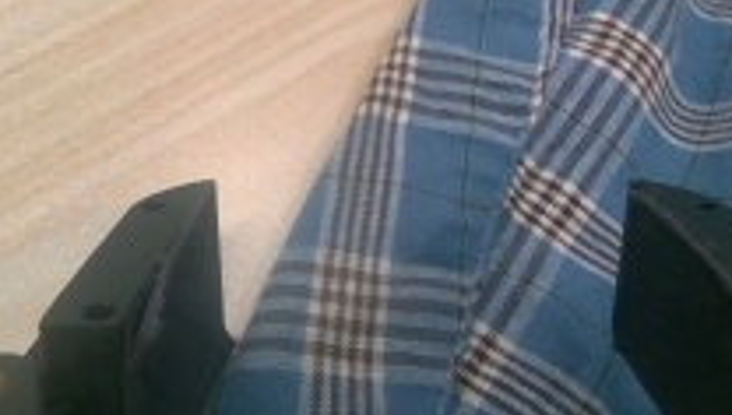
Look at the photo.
[request] Can you see the shirt?
[reply] Yes.
